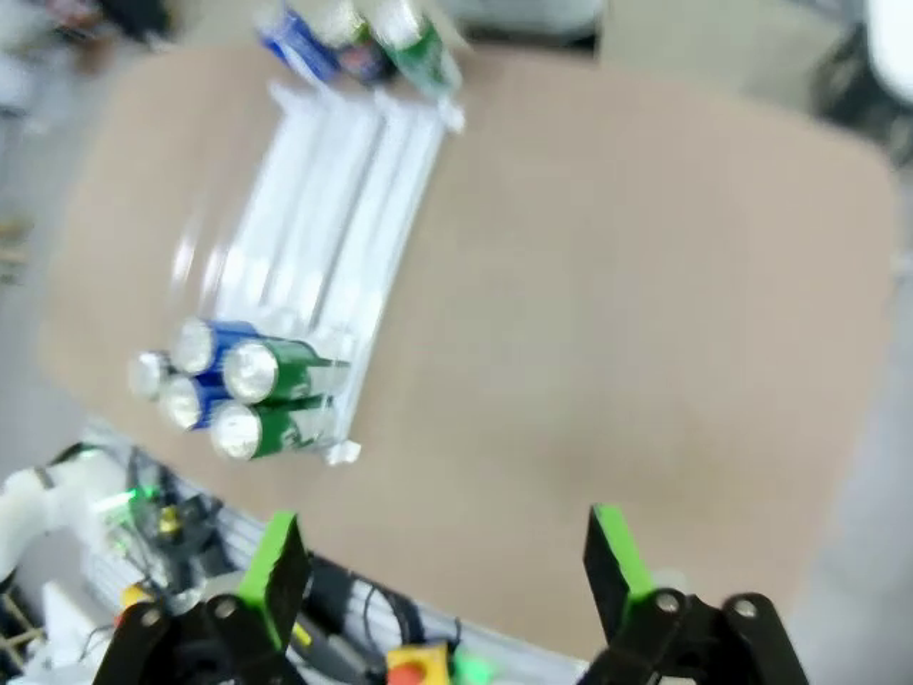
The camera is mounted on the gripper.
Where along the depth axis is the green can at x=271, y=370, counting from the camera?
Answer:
39.3 cm
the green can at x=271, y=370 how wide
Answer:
5.2 cm
